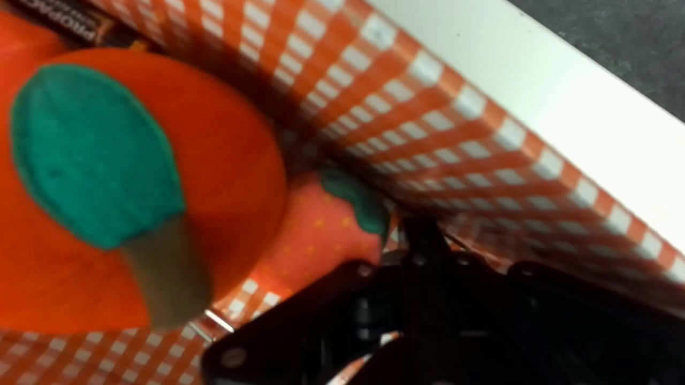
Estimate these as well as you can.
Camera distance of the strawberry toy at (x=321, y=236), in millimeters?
134 mm
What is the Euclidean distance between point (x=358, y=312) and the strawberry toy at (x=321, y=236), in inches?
1.1 in
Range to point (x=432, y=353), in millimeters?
79 mm
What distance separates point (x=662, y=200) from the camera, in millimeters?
214 mm
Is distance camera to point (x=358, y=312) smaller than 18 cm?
yes
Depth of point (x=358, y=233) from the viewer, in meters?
0.135 m
